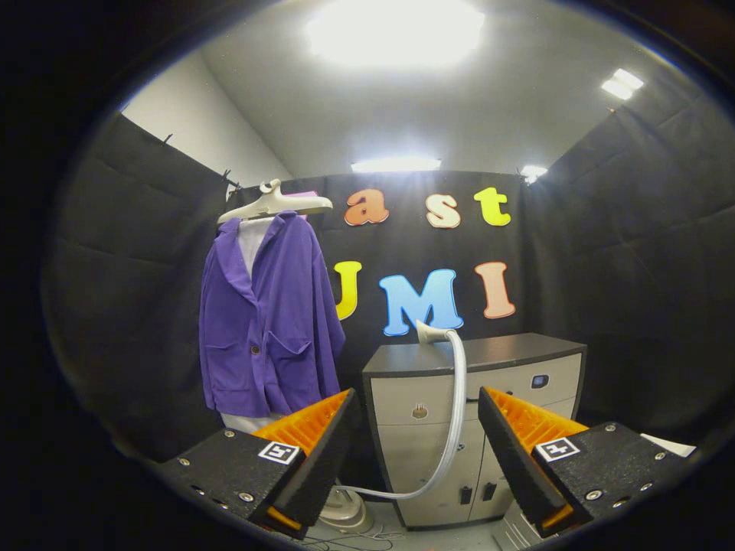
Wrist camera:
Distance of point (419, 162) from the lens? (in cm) 303cm
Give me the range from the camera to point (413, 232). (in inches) 47in
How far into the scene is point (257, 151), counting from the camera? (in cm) 239cm
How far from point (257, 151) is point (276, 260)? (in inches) 105in
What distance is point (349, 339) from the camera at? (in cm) 107cm
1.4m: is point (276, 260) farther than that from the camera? Nope
